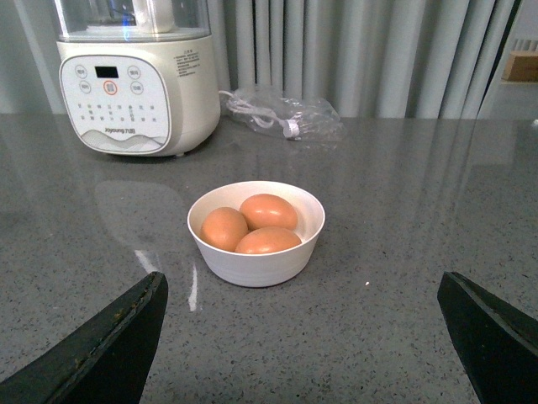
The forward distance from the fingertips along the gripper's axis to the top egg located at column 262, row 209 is 19 centimetres.
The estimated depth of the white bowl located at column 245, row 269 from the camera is 26 centimetres.
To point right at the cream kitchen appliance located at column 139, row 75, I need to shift 17 centimetres left and 0 centimetres up.
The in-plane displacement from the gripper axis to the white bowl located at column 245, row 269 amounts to 3 centimetres left and 10 centimetres down.
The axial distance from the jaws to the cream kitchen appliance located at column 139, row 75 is 37 centimetres.
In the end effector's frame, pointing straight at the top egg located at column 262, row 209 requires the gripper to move down.
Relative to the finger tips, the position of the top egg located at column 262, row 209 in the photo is higher.
